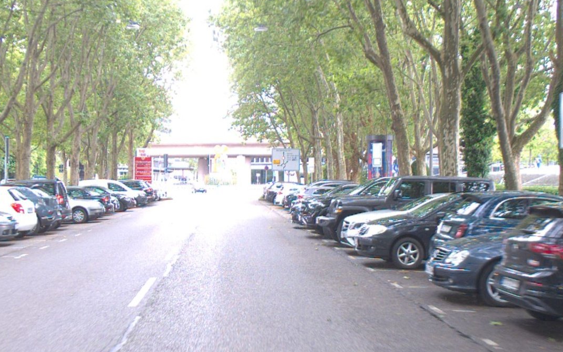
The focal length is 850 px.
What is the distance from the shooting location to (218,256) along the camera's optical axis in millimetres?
18177

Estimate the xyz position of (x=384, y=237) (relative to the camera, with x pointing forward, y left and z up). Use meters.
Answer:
(16.46, -1.98, -1.13)

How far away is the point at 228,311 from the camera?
34.3 ft

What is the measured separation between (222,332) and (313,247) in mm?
12434

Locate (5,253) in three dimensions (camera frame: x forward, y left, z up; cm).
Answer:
(1980, 651, -174)

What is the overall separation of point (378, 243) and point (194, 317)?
7.12 metres

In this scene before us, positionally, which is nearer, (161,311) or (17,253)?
(161,311)

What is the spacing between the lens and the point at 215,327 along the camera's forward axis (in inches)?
367

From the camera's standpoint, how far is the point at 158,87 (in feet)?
256

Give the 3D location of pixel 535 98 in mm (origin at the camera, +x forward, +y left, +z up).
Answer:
(53711, -15859, 4582)

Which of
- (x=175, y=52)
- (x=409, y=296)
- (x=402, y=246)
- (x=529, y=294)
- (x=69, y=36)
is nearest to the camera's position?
(x=529, y=294)

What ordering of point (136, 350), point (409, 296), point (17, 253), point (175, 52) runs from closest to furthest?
point (136, 350) < point (409, 296) < point (17, 253) < point (175, 52)

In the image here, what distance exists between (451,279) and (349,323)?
2.38 meters

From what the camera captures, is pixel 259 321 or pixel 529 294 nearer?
pixel 529 294

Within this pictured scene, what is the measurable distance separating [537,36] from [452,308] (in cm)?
3957

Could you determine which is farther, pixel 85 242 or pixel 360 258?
pixel 85 242

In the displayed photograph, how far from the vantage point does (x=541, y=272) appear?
9229mm

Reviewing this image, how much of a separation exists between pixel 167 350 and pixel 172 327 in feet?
4.28

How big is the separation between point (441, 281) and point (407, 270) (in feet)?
13.6

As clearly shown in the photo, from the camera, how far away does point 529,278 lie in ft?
30.3

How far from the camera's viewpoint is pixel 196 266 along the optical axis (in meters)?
15.8

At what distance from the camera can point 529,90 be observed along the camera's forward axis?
54450 millimetres

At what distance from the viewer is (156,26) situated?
62.1 metres
